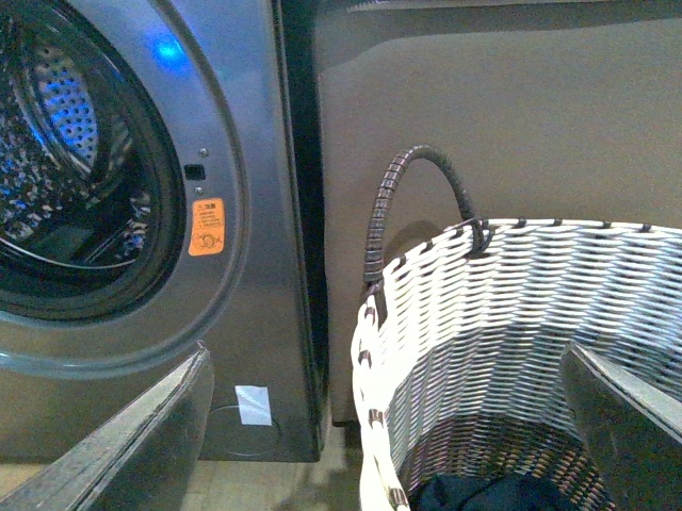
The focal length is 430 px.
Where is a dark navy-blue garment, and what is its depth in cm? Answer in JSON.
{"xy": [515, 492], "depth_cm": 49.7}
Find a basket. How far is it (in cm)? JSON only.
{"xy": [470, 318], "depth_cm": 42.3}
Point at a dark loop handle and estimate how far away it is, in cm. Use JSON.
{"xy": [422, 151], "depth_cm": 31.0}
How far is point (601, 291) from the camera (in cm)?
41.4
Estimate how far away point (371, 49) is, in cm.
35.9
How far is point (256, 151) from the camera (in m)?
0.391
